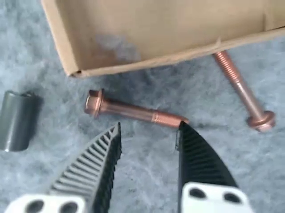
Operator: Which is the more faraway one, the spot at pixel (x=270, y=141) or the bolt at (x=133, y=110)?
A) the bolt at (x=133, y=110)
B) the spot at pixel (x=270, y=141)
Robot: B
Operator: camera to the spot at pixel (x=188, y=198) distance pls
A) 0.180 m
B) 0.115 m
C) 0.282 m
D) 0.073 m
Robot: D
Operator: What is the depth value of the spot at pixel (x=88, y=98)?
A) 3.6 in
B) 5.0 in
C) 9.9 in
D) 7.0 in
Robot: B
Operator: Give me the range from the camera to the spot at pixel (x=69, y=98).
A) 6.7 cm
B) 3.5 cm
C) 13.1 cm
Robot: C
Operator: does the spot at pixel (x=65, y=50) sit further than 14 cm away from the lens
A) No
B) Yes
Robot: A
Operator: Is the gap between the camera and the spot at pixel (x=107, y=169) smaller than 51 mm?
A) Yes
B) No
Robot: B
